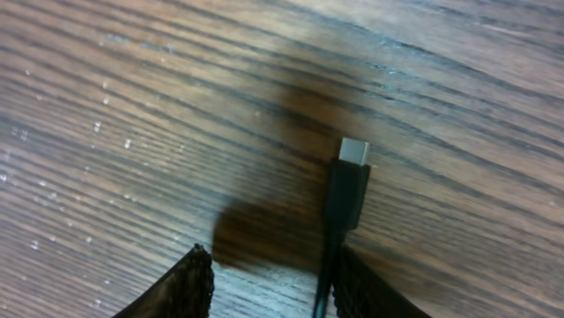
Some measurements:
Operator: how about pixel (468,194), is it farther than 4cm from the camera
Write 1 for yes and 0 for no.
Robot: 1
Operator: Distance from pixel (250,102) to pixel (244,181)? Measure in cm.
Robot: about 2.6cm
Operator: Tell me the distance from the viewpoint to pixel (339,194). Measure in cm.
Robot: about 9.1cm
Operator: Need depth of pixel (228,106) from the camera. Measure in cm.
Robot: about 9.5cm
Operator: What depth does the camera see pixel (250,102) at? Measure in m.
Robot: about 0.093m
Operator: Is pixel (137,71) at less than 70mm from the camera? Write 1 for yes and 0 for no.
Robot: 0
